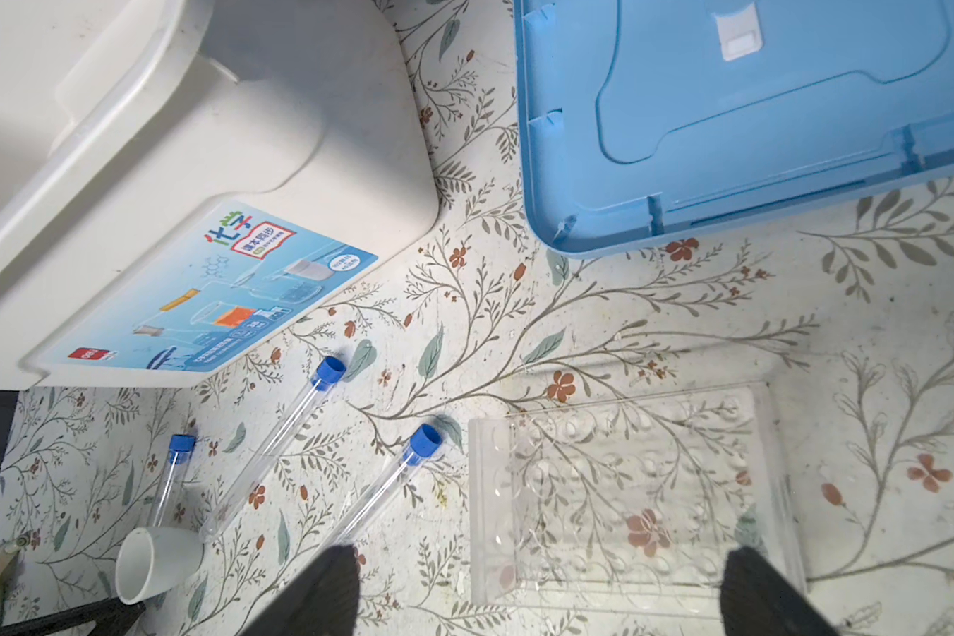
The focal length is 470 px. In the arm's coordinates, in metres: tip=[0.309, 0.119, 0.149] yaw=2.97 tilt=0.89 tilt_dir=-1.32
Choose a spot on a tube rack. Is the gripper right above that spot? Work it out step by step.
Tube rack: pixel (620, 477)
Going straight down, the gripper lands at: (674, 515)
Offset right in the picture ≈ -0.023 m
Offset up in the picture ≈ 0.014 m
Picture right, in the arm's axes = (cos(yaw), sin(yaw)) = (cos(2.97), sin(2.97)) = (-0.985, 0.171)
Picture up, in the arm's axes = (-sin(yaw), cos(yaw)) = (-0.171, -0.985)
Move = offset right × picture right + offset up × picture up = -0.023 × (-0.985, 0.171) + 0.014 × (-0.171, -0.985) = (0.020, -0.018) m
New position = tip + move = (0.309, 0.119) + (0.020, -0.018) = (0.329, 0.101) m
Distance to move = √(0.020² + (-0.018)²) = 0.027 m
Lined up (within 0.02 m)? 0.027 ≥ 0.02, so no
